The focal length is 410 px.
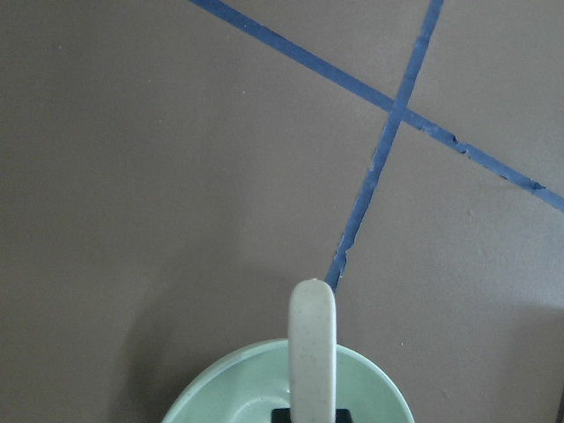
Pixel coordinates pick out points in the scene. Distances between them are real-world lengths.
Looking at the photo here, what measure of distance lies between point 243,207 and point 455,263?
6.07 inches

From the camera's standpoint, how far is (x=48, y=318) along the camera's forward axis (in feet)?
0.702

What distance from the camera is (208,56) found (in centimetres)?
24.5

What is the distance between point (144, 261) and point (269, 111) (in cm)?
11.6

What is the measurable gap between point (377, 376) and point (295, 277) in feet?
0.250

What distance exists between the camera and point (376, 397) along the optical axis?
8.33 inches

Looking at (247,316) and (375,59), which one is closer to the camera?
(247,316)

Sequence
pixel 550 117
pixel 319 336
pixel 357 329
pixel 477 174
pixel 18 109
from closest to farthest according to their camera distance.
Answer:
pixel 319 336, pixel 18 109, pixel 357 329, pixel 477 174, pixel 550 117

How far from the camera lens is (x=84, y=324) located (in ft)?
0.717

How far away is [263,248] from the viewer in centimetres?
24.8

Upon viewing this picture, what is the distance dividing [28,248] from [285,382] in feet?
0.512

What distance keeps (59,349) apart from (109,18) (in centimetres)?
18.3

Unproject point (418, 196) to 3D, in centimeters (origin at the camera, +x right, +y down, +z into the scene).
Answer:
(9.3, -1.2, 28.1)

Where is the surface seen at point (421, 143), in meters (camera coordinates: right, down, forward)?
(0.096, -0.049, 0.283)

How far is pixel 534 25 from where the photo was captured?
318mm

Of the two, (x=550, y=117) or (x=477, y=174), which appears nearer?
(x=477, y=174)

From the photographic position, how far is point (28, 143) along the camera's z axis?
216 millimetres

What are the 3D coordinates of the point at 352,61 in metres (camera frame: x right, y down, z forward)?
(0.047, -0.101, 0.272)

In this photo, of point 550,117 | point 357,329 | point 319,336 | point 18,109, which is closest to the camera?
point 319,336

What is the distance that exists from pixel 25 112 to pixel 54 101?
1.5 centimetres

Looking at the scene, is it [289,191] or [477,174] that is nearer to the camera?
[289,191]

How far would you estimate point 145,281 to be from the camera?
0.229m

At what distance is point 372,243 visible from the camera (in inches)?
10.59
